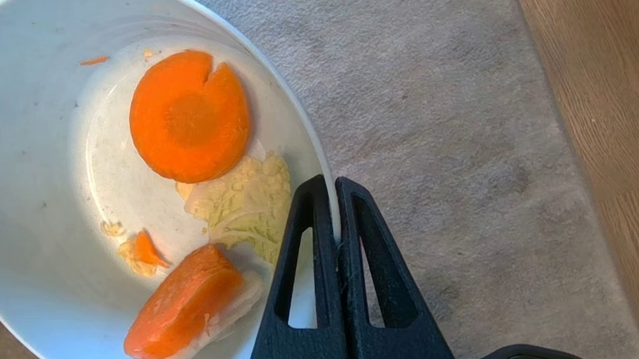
viewer distance to the carpet at pixel [440, 95]	766 millimeters
measured distance the point at [385, 177] to the carpet at pixel [440, 95]	164 millimeters
3D dist the point at [158, 310] to the point at [632, 279]	864 millimeters
further back: the point at [385, 177] or the point at [158, 310]	the point at [385, 177]
depth difference (the point at [632, 279] farther than the point at [285, 162])	615 millimeters
